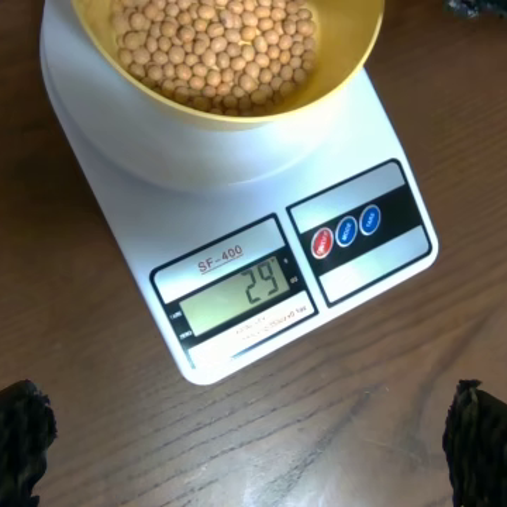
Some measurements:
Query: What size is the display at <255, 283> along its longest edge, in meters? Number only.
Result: 0.052
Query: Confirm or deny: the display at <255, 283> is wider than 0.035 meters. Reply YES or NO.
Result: NO
